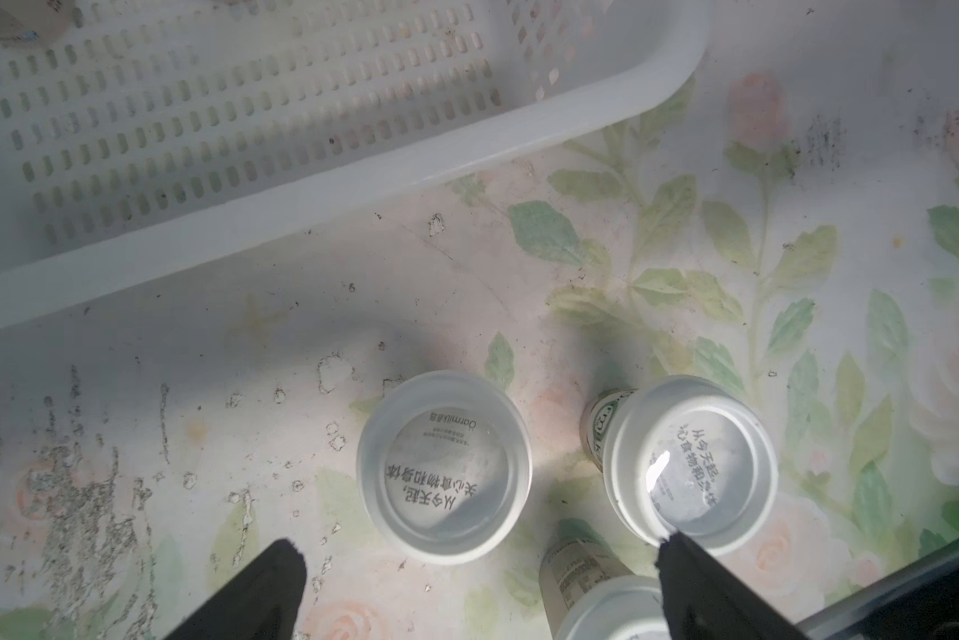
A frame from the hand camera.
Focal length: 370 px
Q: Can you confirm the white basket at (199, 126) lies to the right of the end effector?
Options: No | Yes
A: No
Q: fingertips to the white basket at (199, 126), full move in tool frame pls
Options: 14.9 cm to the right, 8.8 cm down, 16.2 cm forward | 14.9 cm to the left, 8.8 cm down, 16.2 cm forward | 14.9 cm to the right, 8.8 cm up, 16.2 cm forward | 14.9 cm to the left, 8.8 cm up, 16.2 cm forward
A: 14.9 cm to the left, 8.8 cm up, 16.2 cm forward
